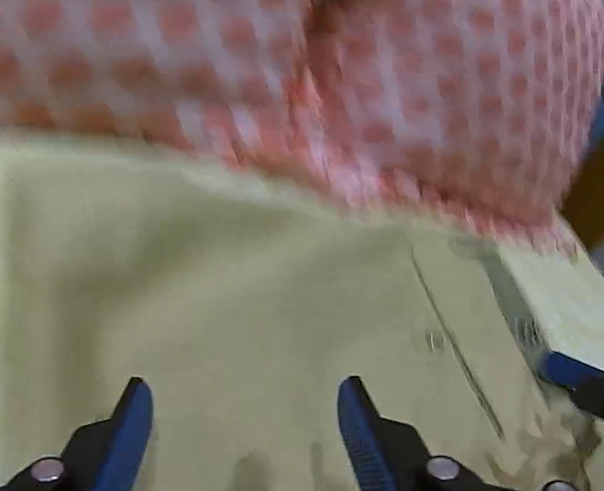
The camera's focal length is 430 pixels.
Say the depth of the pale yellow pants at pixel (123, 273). Roughly 0.192 m from the viewpoint.
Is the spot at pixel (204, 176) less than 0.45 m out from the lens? Yes.
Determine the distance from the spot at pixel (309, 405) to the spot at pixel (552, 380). About 0.189 m, straight-line.
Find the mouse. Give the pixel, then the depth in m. There isn't a mouse in this view.
